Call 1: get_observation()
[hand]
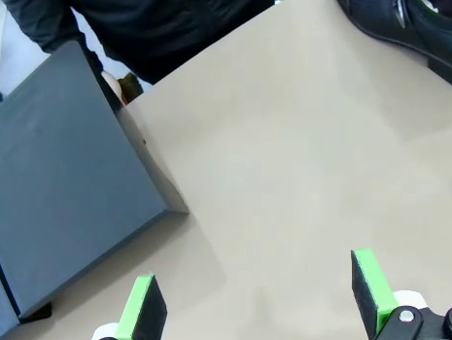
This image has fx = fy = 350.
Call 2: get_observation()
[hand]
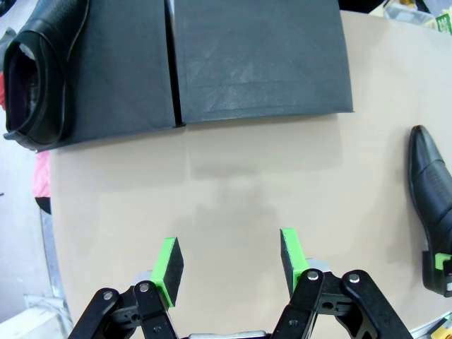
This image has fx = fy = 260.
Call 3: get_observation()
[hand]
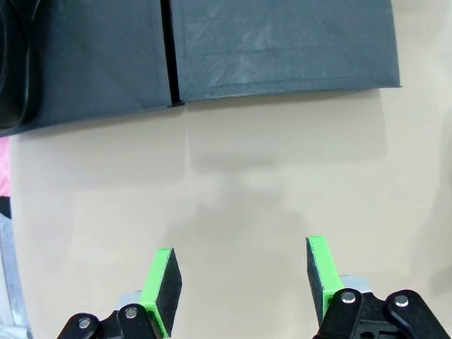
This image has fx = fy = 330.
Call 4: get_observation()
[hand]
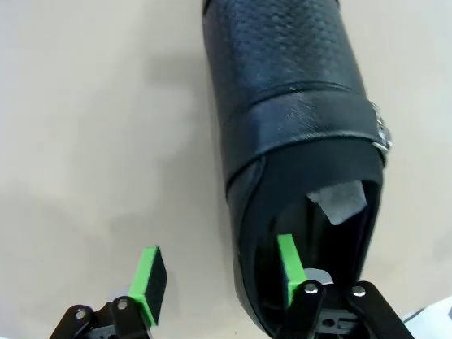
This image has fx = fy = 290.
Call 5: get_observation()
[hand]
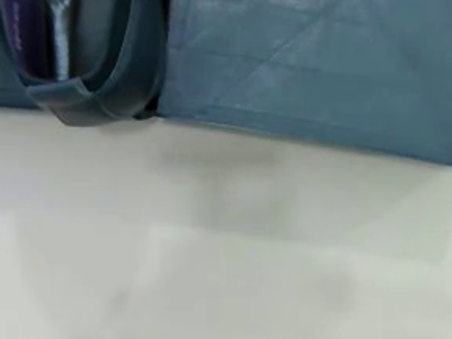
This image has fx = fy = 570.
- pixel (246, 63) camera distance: 13.3 inches
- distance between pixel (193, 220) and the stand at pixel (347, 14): 6.8 inches
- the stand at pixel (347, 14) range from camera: 13.0 inches
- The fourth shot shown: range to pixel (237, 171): 4.9 inches
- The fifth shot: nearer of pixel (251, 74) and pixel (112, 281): Pixel (251, 74)
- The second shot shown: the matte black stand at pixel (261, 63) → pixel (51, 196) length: 14.8 inches
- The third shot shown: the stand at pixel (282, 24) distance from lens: 11.0 inches
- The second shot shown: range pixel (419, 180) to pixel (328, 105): 7.5 inches
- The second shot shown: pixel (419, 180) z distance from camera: 12.2 inches
